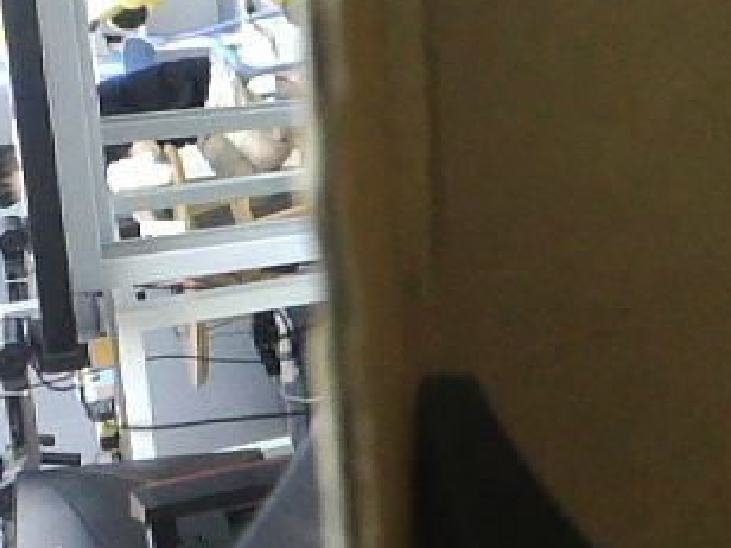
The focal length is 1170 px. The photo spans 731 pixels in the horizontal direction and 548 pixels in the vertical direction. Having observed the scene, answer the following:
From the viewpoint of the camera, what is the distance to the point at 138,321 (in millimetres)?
1723

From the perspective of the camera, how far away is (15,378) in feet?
5.89

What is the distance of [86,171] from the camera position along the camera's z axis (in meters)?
1.56

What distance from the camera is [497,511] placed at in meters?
0.09

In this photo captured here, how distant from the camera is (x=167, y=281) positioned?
68.10 inches

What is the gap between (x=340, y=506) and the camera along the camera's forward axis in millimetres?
91

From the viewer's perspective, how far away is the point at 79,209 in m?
1.57

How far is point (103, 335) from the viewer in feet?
5.44

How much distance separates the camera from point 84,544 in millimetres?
1370
